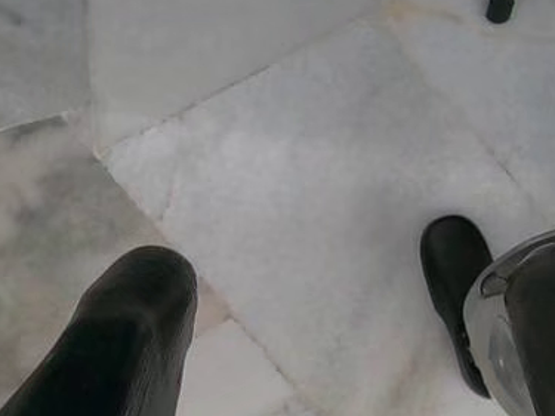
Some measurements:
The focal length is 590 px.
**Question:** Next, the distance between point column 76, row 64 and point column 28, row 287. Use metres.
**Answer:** 0.227 metres

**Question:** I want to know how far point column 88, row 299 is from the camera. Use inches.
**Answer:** 3.2 inches

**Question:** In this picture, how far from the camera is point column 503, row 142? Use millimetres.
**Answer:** 560 millimetres

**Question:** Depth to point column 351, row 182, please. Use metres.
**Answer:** 0.581 metres

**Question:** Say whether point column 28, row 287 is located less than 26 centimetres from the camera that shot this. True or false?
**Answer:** false

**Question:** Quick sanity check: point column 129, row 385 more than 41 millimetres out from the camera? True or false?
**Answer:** true

